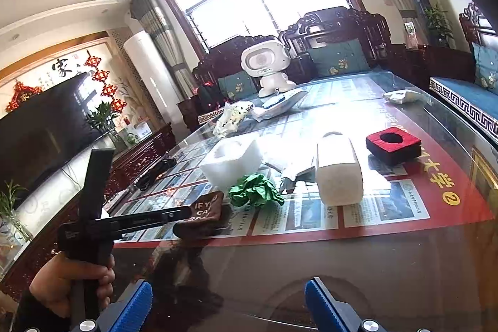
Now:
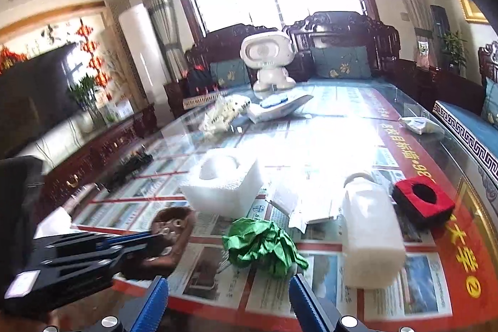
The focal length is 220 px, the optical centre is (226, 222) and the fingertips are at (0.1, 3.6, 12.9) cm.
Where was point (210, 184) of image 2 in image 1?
[219, 160]
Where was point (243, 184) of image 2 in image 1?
[245, 156]
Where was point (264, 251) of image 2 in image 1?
[250, 191]
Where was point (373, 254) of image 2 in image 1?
[334, 172]
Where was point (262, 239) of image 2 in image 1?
[252, 185]
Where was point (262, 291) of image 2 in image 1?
[264, 222]
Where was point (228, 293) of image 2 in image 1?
[238, 228]
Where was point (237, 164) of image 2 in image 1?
[240, 144]
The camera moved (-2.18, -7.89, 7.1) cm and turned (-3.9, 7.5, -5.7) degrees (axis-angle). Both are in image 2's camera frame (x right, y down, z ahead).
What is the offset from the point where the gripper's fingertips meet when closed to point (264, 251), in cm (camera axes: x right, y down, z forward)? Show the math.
In image 1: (250, 191)
Lens distortion: small
Corrected for the turn = (250, 191) rotated by (3.9, -7.5, 5.7) degrees = (225, 177)
Shift in y = 177 - 251 = -74 px
Pixels from centre = 177 - 222 = -45 px
Depth = (focal length * move down - pixels from centre * move ahead) / shift = (220 * (-7.89) - (-45) * 7.1) / (-74) = (-1735.8 - (-319.5)) / (-74) = -1416.3 / (-74) = 19.1 cm
Right of the camera = (x - centre x) * depth / focal length = (264 - 226) * 19.1 / 220 = 3.3 cm
Down from the camera = (y - centre y) * depth / focal length = (251 - 222) * 19.1 / 220 = 2.5 cm
Offset = (right, down, depth) - fingertips = (3.3, 2.5, 19.1) - (0.1, 3.6, 12.9) = (3.2, -1.1, 6.2) cm
Between the fingers? no
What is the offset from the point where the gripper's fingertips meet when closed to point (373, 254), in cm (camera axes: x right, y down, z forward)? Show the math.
In image 1: (334, 172)
Lens distortion: too large to triangulate
Depth ~ 13.3 cm
Right of the camera ~ 10.7 cm
Down from the camera ~ 2.3 cm
Offset = (right, down, depth) - fingertips = (10.7, 2.3, 13.3) - (0.1, 3.6, 12.9) = (10.6, -1.3, 0.4) cm
Between the fingers? no
